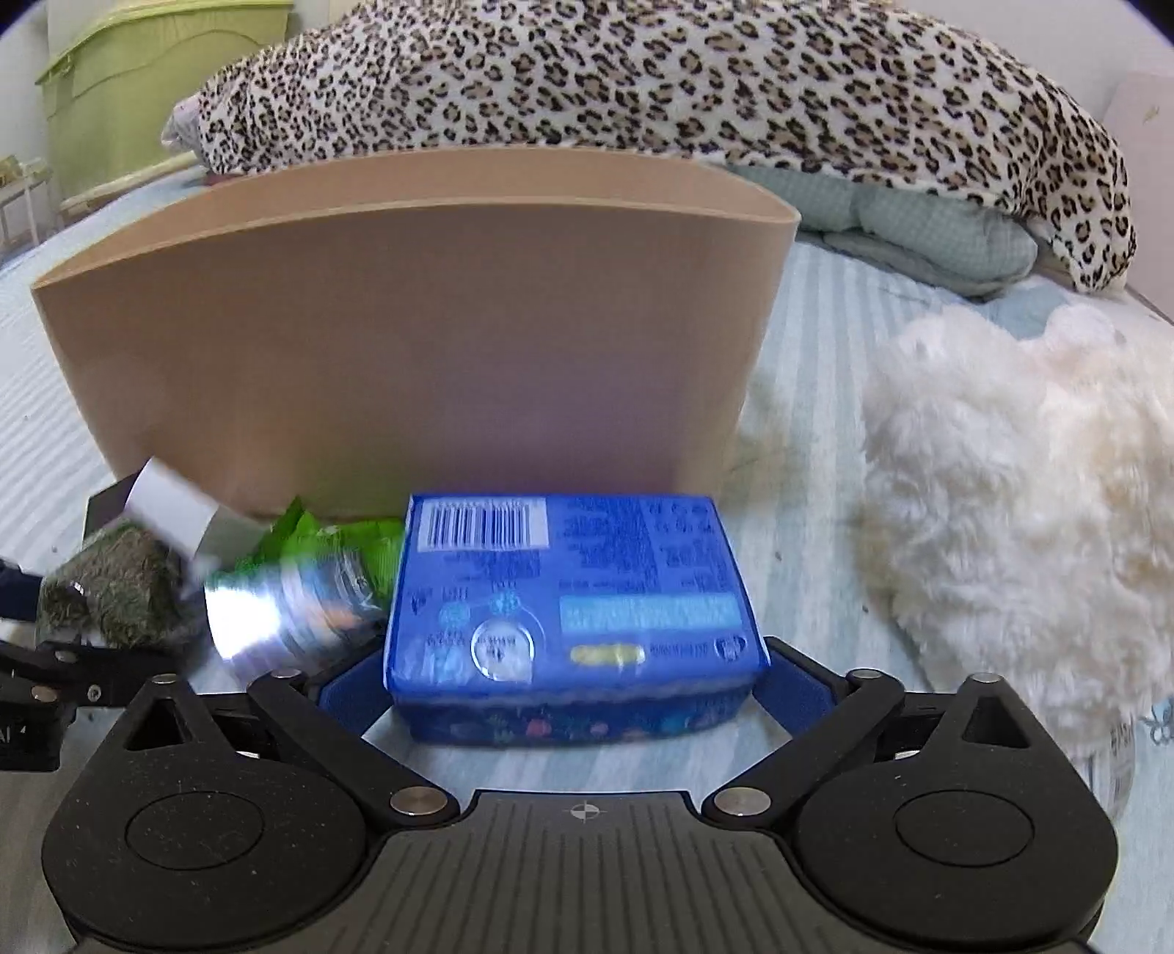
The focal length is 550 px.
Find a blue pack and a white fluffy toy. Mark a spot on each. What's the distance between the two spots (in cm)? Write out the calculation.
Blue pack: at (544, 617), depth: about 13.5 cm
White fluffy toy: at (1017, 521), depth: about 12.1 cm
Difference in the image plane: about 13.6 cm
Depth difference = 13.5 - 12.1 = 1.4 cm
Straight-line distance = sqrt(difference in the image plane^2 + depth difference^2) = sqrt(13.6^2 + 1.4^2) = 13.7 cm
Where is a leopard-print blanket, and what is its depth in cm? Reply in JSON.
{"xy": [858, 91], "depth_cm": 39.9}
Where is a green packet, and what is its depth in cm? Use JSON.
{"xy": [295, 534], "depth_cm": 17.4}
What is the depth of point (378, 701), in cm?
11.5
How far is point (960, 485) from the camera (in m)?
0.13
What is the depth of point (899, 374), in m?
0.14
